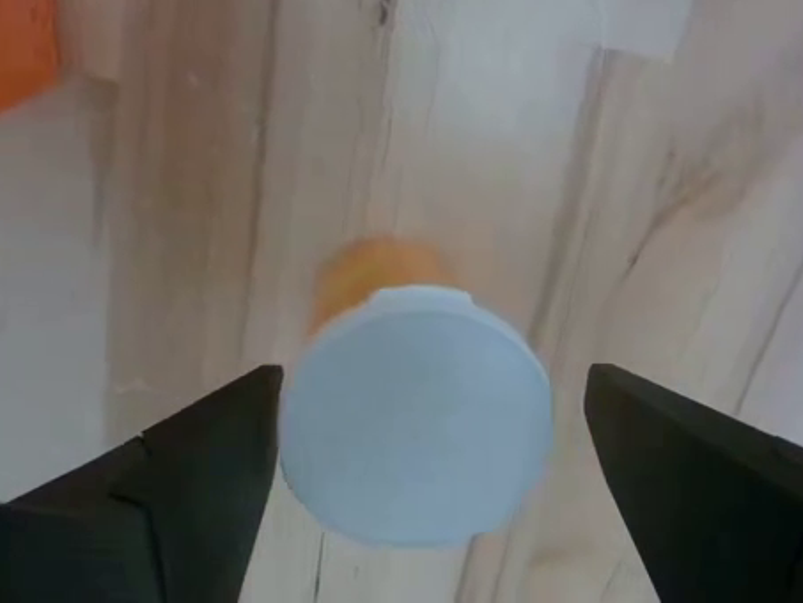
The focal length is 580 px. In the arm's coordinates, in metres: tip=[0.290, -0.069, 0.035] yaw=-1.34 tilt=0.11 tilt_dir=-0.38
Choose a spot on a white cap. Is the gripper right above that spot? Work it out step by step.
White cap: pixel (417, 401)
Going straight down, the gripper lands at: (437, 384)
Offset right in the image ≈ -0.007 m
Offset up in the image ≈ 0.006 m, after correcting for the viewing angle (in raw pixels, the point is below the landing spot)
Image right, in the arm's axes = (cos(yaw), sin(yaw)) = (cos(-1.34), sin(-1.34)) = (0.229, -0.973)
Image up, in the arm's axes = (-sin(yaw), cos(yaw)) = (0.973, 0.229)
Move = offset right × image right + offset up × image up = -0.007 × (0.229, -0.973) + 0.006 × (0.973, 0.229) = (0.004, 0.008) m
New position = tip + move = (0.290, -0.069) + (0.004, 0.008) = (0.294, -0.061) m
Length of the move = √(0.004² + 0.008²) = 0.009 m
Lined up (within 0.02 m)? 0.009 < 0.02, so yes
